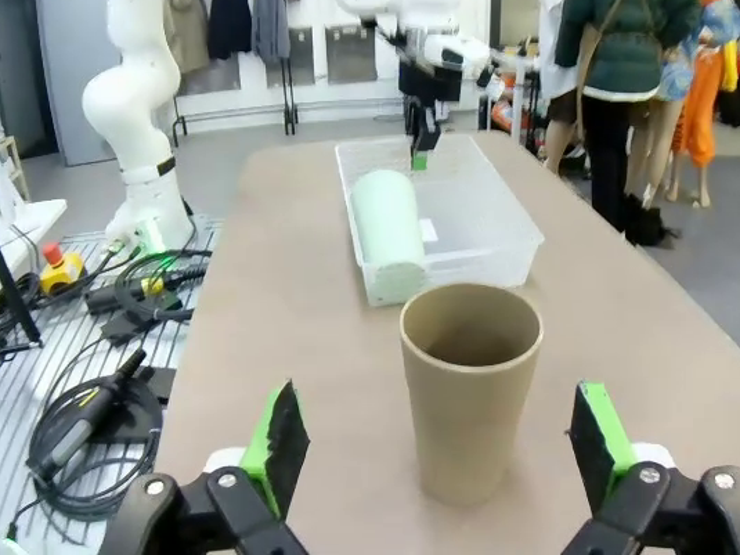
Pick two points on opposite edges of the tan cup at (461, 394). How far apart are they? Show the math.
Physical size ≈ 7.0 cm
Opposite edges: (410, 394), (526, 394)
Apparent size = 526 − 410 = 116 px
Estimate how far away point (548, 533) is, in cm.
32.3
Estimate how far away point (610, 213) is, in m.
2.17
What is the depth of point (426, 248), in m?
0.68
